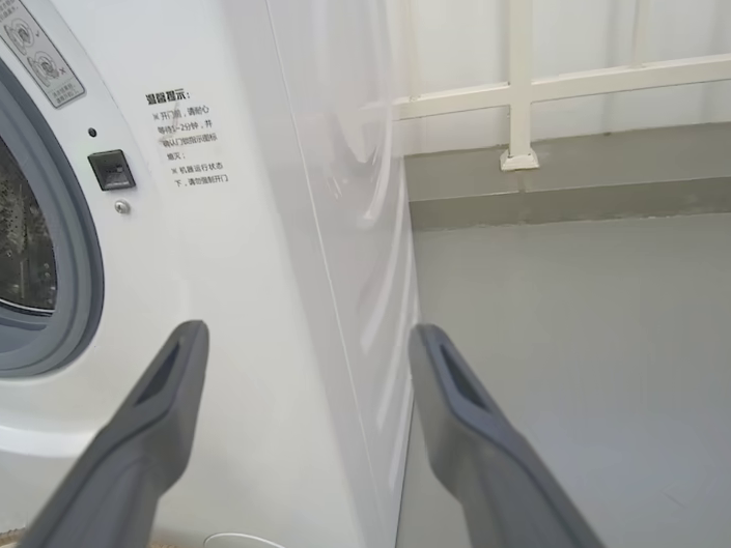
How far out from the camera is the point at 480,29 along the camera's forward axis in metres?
0.94

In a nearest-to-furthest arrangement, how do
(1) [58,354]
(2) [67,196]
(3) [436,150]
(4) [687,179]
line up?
(2) [67,196], (1) [58,354], (4) [687,179], (3) [436,150]

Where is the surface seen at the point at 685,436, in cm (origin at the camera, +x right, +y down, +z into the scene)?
(35.0, 17.8, 61.3)

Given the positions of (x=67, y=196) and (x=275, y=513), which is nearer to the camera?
(x=67, y=196)

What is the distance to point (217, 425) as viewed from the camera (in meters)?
0.34

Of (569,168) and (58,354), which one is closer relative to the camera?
(58,354)

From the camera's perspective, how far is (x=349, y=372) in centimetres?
36.4

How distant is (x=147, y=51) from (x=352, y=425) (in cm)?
27.3

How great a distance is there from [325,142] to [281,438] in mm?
192

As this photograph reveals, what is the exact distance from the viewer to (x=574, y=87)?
3.135 feet

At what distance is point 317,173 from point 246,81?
0.09 m

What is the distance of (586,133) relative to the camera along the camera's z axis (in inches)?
43.87

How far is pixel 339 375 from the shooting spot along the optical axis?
1.108 feet

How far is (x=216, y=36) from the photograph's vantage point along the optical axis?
19.9 centimetres

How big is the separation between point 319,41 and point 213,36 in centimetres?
12.0

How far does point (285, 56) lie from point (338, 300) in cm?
15.5

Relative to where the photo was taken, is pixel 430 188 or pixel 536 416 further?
pixel 430 188

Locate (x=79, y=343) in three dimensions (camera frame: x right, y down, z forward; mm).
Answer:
(-206, 51, 347)

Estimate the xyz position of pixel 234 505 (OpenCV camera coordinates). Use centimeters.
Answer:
(-9.9, 17.5, 38.3)

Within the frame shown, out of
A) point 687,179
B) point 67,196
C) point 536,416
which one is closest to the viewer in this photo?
point 67,196

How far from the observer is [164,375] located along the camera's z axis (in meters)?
0.09

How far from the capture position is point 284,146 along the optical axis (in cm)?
25.1

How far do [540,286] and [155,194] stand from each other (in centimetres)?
73.7
